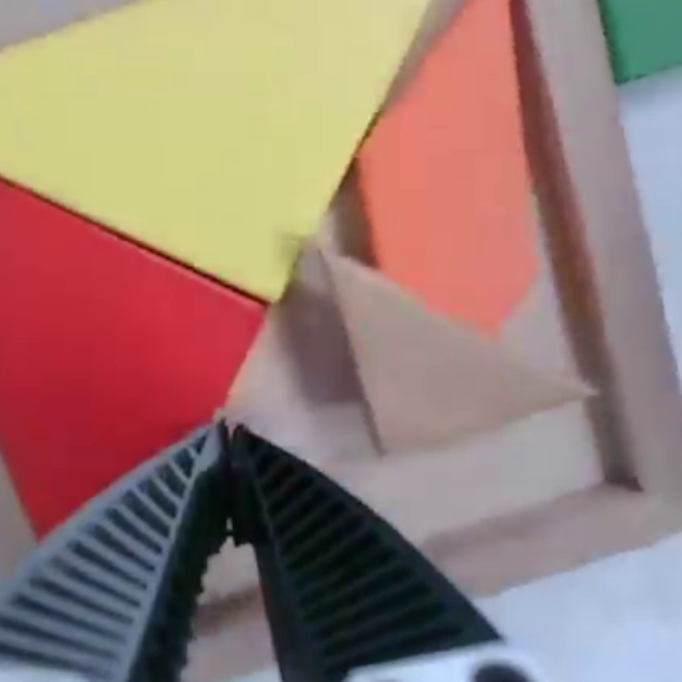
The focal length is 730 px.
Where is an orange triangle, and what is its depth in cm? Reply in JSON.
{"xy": [448, 174], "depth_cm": 11.1}
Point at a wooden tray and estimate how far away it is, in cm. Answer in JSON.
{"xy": [608, 254], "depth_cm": 11.6}
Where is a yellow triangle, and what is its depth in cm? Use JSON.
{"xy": [177, 111], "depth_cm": 10.6}
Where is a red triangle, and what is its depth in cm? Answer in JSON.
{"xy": [64, 336], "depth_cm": 11.4}
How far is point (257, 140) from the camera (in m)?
0.108
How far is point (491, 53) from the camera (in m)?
0.108
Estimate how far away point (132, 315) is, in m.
0.113
